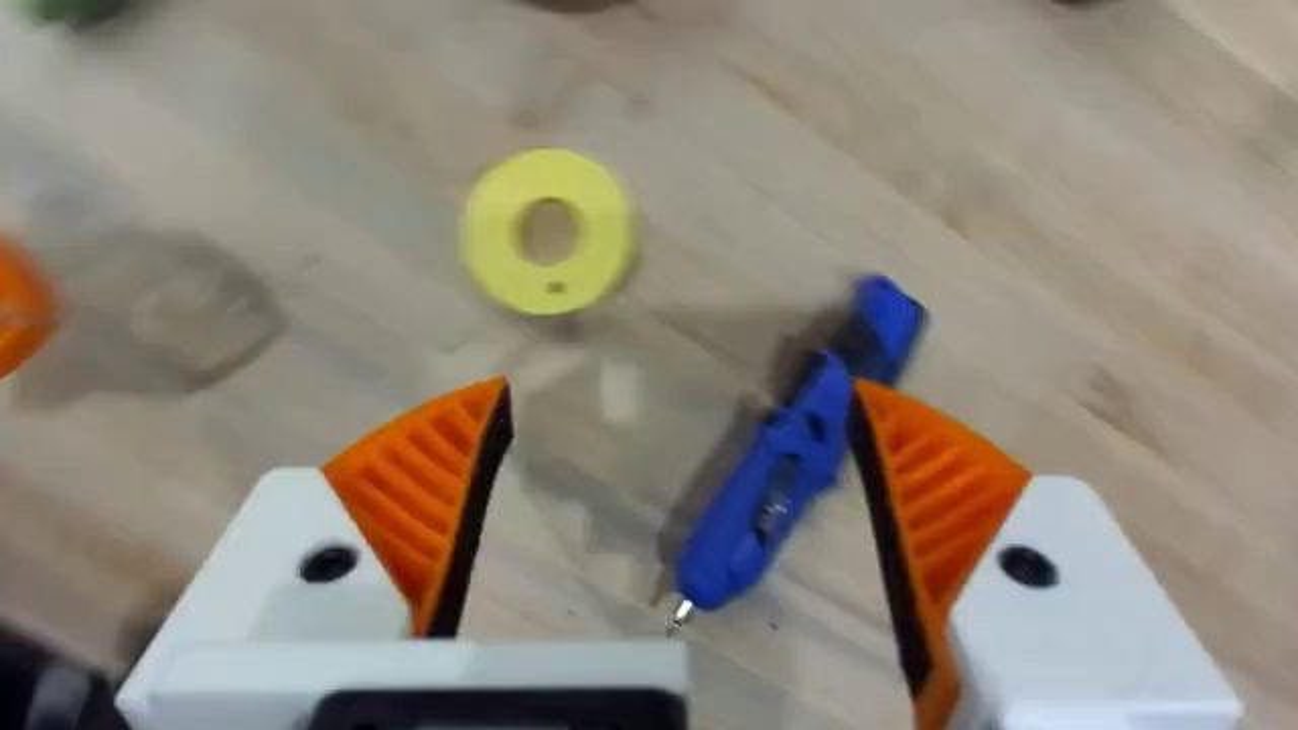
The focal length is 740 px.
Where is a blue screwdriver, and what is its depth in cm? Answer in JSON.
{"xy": [785, 469], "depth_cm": 38.7}
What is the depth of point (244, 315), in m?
0.39
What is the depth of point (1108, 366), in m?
0.45
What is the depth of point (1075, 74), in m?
0.43
